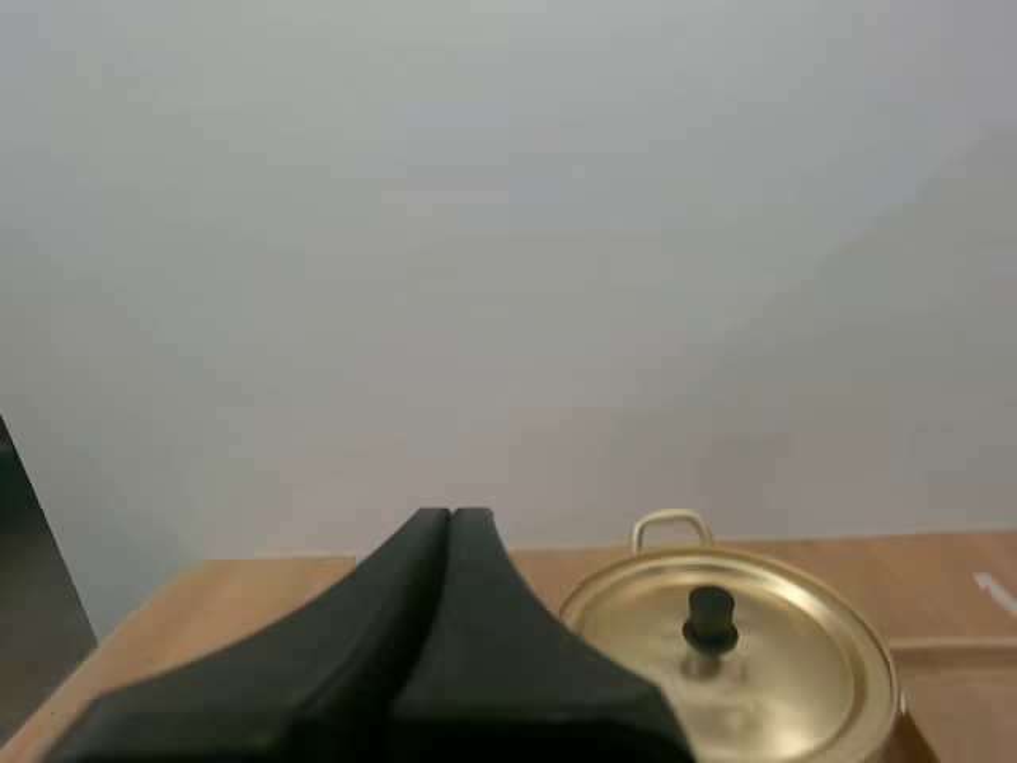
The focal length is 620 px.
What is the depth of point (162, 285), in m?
0.480
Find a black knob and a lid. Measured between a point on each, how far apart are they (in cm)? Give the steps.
Black knob: at (711, 635), depth ≈ 31.4 cm
Lid: at (771, 671), depth ≈ 30.3 cm
Gap in the image plane ≈ 3.0 cm
Depth gap = 31.4 − 30.3 = 1.1 cm
Total distance = √(gap in the image plane² + depth gap²) = √(3.0² + 1.1²) = 3.2 cm
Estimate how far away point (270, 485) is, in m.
0.541
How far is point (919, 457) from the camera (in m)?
0.499
